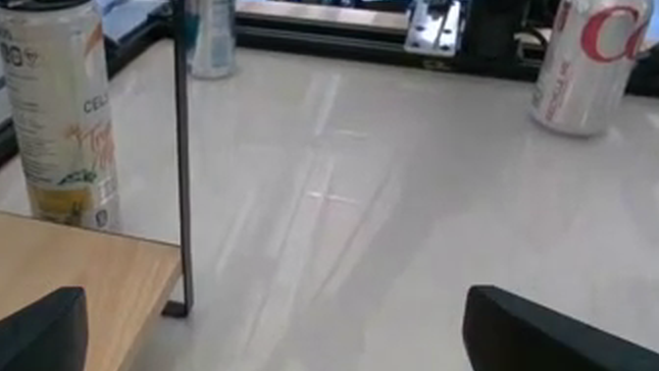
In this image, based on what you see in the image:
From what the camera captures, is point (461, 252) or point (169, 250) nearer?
point (169, 250)

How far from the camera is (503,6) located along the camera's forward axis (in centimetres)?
66.9

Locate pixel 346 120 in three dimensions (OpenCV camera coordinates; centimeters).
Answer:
(1.2, -5.9, 60.1)

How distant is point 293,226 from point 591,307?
18.9 centimetres

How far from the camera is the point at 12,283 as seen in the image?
293 mm

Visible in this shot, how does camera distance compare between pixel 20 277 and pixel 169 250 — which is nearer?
pixel 20 277

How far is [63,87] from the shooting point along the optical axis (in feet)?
1.113

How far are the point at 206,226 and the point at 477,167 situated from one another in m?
0.232

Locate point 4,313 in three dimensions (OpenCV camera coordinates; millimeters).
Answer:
(-152, 60, 275)

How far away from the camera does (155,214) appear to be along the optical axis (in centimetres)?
44.2

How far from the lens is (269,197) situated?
47.7cm

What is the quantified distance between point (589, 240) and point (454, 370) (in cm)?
17.2

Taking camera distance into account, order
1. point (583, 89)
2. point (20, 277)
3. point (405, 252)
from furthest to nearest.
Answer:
1. point (583, 89)
2. point (405, 252)
3. point (20, 277)

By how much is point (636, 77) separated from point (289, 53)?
0.354m

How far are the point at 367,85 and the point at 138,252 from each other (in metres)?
0.398

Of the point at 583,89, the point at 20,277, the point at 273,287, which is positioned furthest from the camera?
the point at 583,89

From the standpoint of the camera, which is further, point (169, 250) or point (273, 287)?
point (273, 287)

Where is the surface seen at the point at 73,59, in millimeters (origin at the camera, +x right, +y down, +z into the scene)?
(-141, -70, 334)

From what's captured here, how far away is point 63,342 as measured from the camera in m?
0.087

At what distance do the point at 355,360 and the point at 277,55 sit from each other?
459 mm

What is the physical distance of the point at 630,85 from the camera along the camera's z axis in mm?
698

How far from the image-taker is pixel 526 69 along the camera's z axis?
2.275 feet

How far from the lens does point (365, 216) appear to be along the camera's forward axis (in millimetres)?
468
